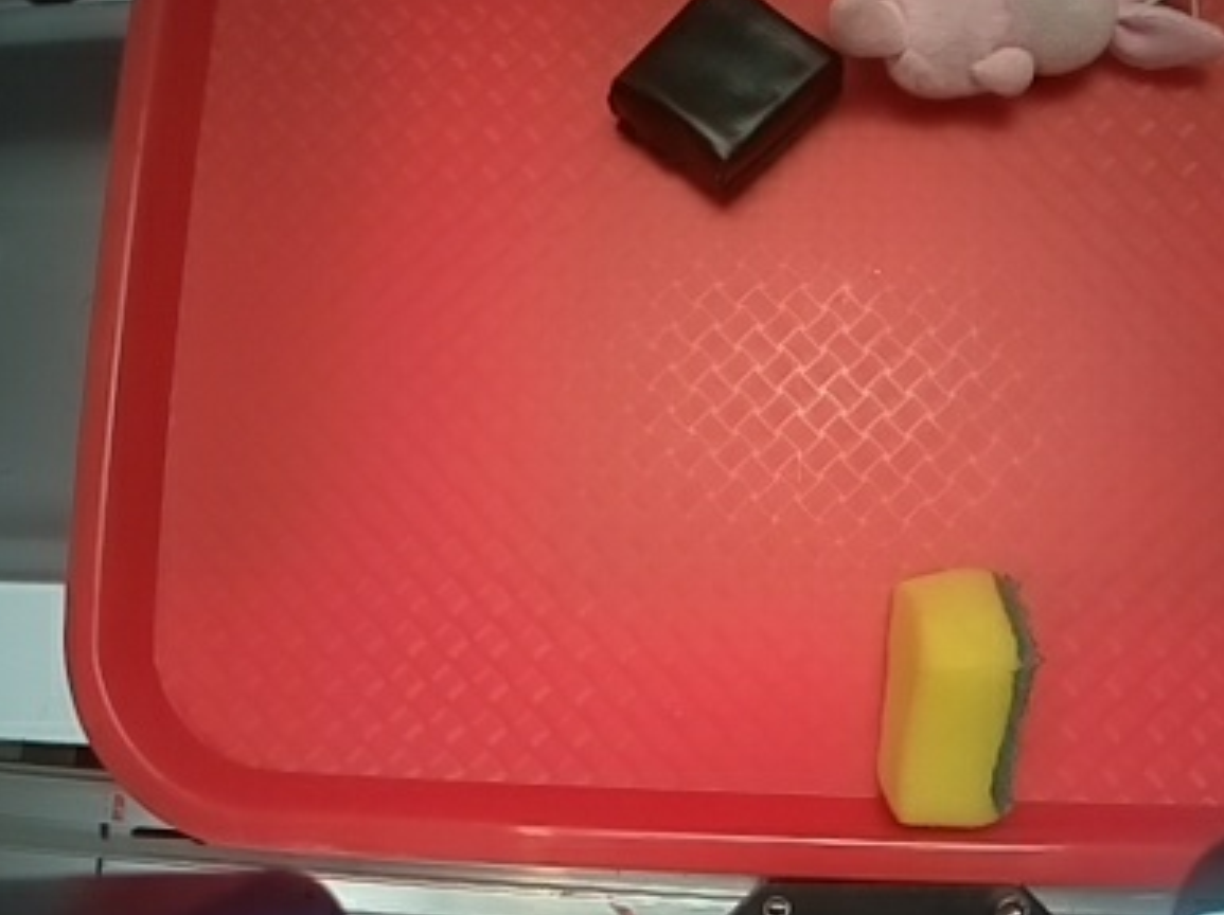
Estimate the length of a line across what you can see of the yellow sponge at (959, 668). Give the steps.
Physical size ≈ 6.8 cm
Endpoints: (947, 824), (968, 571)
Apparent size = √((968 − 947)² + (824 − 571)²) = 254 px
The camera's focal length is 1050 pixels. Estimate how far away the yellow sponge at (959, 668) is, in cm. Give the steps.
Depth = focal length × physical size / apparent size = 1050 × 6.8 / 254 = 28.1 cm
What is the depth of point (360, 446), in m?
0.307
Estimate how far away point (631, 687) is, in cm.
29.9
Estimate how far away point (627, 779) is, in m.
0.298
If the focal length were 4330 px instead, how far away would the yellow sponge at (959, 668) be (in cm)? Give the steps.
Depth = focal length × physical size / apparent size = 4330 × 6.8 / 254 = 115.9 cm
